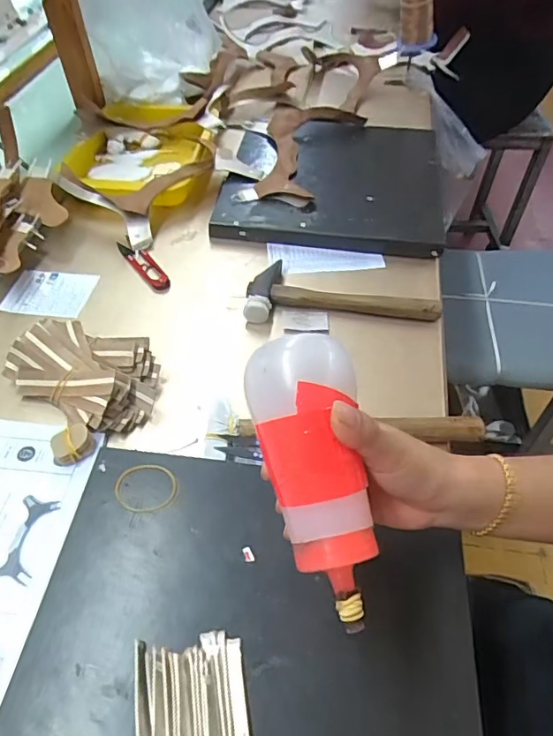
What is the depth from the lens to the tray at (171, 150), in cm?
77.9
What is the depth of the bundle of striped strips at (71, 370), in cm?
51.0
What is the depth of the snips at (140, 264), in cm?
64.5
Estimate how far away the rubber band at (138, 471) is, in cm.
42.5
